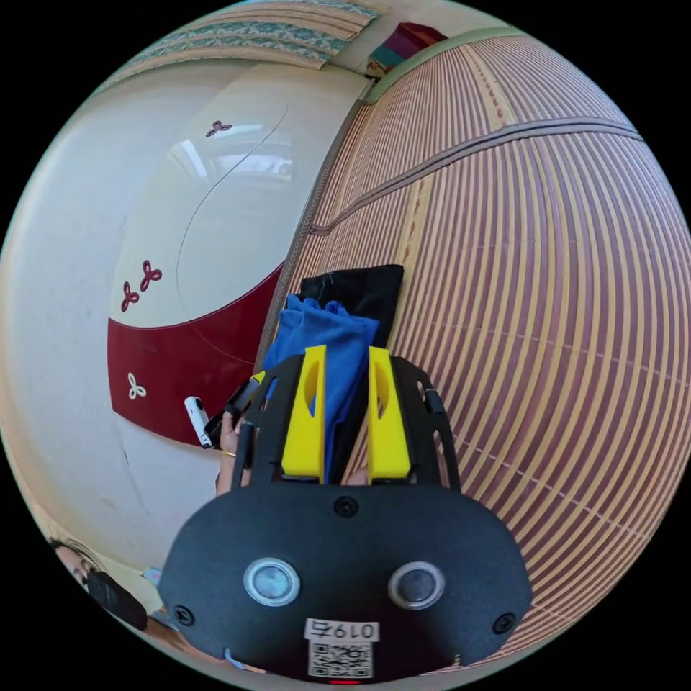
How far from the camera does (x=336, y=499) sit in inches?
1.83

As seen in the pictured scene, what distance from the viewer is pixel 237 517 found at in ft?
0.13

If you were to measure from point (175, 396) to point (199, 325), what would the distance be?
26.0 centimetres

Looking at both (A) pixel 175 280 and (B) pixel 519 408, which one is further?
(A) pixel 175 280

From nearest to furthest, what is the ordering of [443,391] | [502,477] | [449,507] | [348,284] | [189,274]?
[449,507]
[502,477]
[443,391]
[348,284]
[189,274]

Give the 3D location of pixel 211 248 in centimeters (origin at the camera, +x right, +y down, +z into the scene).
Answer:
(-40.5, -31.1, 47.5)

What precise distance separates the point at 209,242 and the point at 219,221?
7.2cm

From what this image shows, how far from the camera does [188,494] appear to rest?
0.68m

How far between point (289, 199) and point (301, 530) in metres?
0.74

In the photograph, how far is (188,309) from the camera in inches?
19.20

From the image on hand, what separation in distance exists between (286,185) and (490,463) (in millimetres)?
800

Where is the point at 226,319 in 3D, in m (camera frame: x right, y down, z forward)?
(-0.366, -0.103, 0.545)

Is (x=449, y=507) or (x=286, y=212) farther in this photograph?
(x=286, y=212)

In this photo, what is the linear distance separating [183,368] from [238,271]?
0.35 meters

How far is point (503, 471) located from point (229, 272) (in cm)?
70.2

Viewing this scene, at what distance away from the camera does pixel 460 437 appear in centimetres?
15.8

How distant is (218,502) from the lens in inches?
1.66

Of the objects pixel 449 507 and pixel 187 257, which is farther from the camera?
pixel 187 257

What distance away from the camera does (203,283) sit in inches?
19.27

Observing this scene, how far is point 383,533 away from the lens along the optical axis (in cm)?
3.8

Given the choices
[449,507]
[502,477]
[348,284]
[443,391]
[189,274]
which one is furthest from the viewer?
[189,274]

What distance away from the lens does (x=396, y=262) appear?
0.28 m

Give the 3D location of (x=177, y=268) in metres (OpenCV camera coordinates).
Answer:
(-0.509, -0.255, 0.447)
